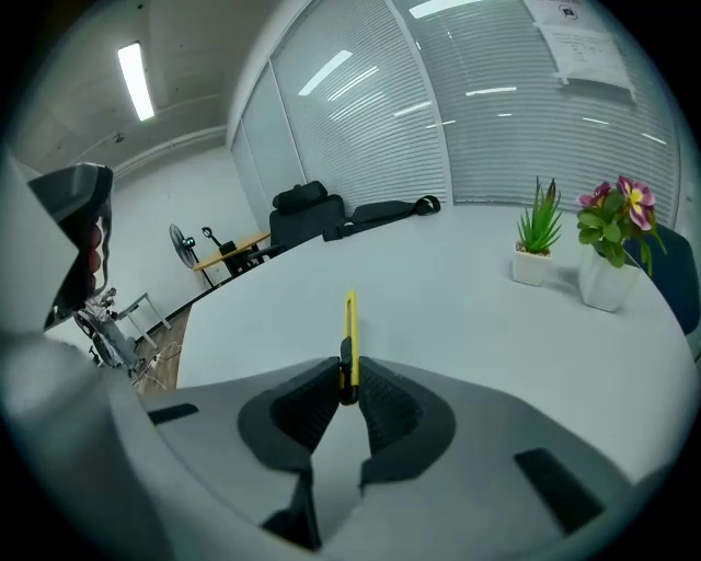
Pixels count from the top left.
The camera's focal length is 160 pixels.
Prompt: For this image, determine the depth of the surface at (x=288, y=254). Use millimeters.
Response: 562 millimeters from the camera.

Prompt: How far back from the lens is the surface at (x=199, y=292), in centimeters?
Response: 241.8 centimeters or so.

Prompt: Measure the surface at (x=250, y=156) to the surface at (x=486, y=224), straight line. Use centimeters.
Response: The distance is about 259.1 centimeters.

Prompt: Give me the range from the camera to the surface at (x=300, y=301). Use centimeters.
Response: Roughly 28.8 centimeters from the viewpoint.

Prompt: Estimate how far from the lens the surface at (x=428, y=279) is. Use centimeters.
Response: It's 24.2 centimeters away.

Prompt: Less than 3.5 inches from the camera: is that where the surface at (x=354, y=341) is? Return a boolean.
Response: False

